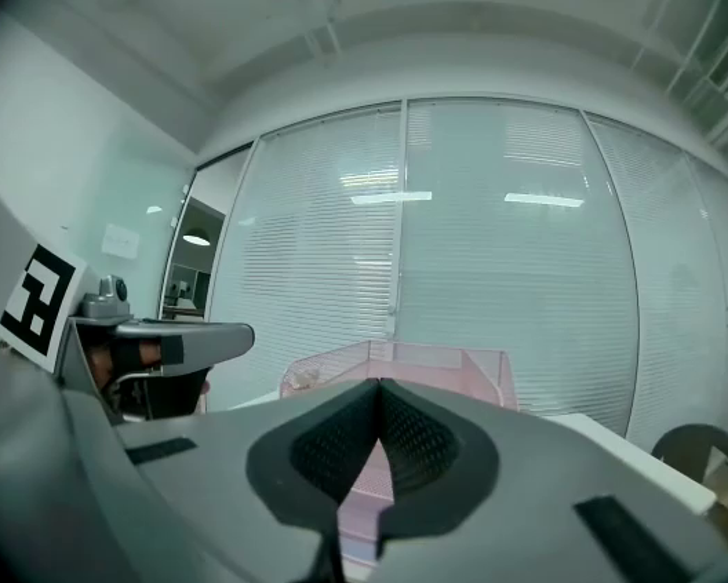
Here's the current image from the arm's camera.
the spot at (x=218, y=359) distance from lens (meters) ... 0.14
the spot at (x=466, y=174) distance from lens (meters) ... 0.76
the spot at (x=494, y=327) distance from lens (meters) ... 0.66
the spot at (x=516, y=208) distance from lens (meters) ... 0.68
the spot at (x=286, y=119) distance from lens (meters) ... 1.21
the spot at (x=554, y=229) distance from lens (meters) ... 0.61
